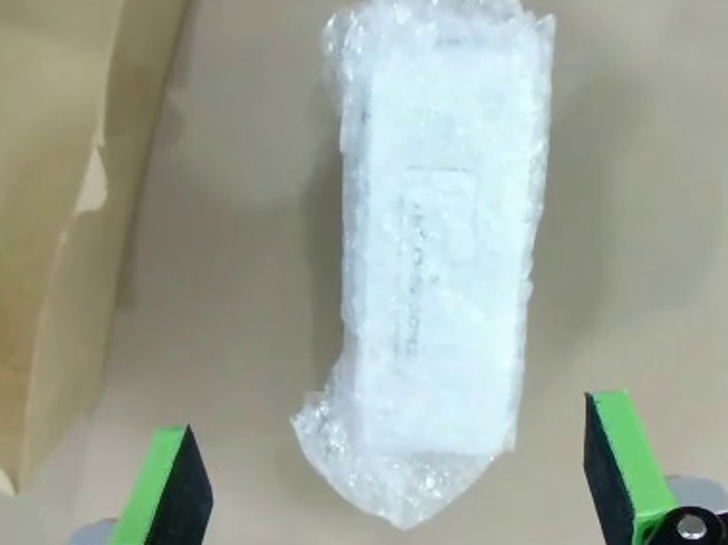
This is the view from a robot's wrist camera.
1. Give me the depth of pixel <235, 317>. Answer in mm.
296mm
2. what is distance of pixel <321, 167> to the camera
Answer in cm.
27.4cm
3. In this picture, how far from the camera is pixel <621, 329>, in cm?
29.1cm
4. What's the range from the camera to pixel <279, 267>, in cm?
28.8cm
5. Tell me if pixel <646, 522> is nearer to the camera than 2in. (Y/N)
N
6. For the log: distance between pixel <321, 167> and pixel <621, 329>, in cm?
14.6cm
